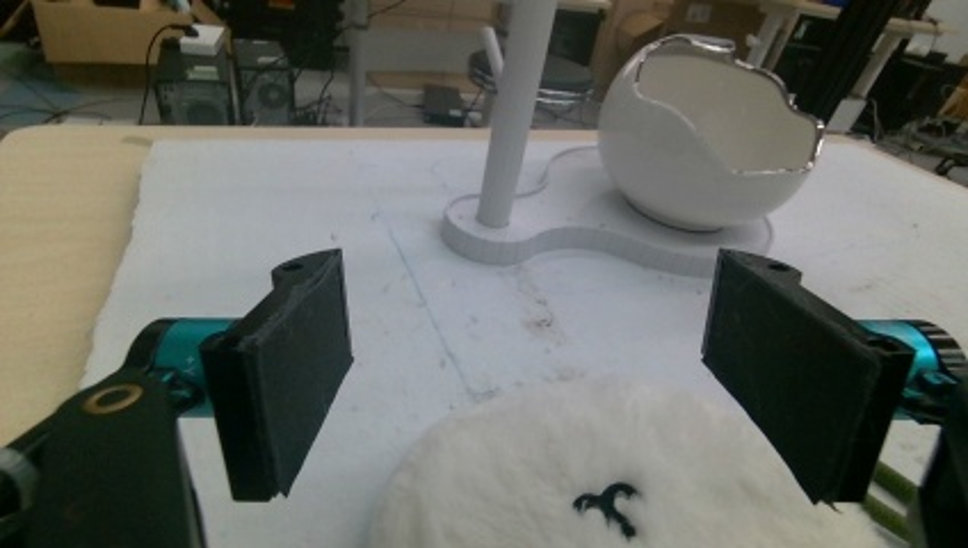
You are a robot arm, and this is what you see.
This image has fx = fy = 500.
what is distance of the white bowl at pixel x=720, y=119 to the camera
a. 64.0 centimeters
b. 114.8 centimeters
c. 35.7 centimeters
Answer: c
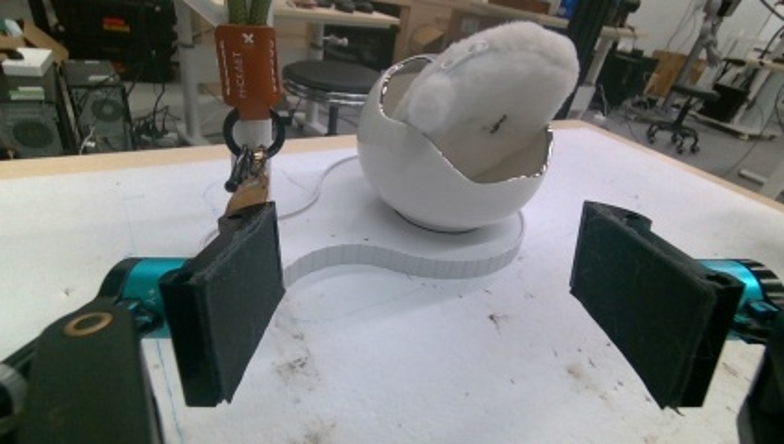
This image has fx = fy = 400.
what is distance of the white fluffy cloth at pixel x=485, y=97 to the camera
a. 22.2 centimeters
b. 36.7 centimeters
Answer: a
